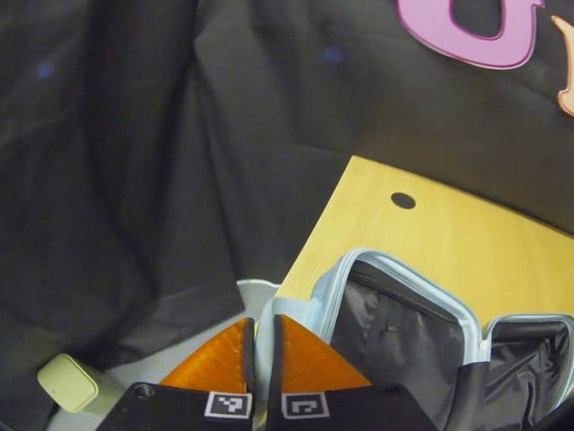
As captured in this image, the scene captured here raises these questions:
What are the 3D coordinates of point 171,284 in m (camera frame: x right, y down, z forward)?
(-0.330, 0.229, 0.702)

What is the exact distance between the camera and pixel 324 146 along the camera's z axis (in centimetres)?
64.6

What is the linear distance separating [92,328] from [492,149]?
3.509 ft

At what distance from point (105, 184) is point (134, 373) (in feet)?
2.286

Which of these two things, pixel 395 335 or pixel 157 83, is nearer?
pixel 395 335

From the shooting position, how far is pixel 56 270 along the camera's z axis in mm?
369

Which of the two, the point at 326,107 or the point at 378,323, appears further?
the point at 326,107

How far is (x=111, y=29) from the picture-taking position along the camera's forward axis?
0.861 feet

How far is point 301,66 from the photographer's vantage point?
506 millimetres

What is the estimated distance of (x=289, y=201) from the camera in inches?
30.02

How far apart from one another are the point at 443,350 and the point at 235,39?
27.73 inches

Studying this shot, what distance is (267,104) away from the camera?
579mm

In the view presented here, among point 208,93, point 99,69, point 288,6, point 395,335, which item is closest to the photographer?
point 395,335

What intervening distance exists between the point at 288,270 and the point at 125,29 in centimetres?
91.4

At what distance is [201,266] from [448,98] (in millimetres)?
797

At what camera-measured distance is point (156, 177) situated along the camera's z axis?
0.529 meters

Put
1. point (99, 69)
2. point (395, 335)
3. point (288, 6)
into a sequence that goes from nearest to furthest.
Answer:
1. point (395, 335)
2. point (99, 69)
3. point (288, 6)

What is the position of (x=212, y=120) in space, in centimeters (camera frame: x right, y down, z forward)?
(-17.6, -25.9, 59.1)

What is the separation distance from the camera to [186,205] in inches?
25.12

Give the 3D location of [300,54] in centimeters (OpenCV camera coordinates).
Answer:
(3.7, -39.5, 48.4)

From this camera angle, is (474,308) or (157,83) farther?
(157,83)

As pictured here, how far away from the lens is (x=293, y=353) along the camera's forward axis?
0.099 metres

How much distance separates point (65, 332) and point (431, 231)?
843 mm
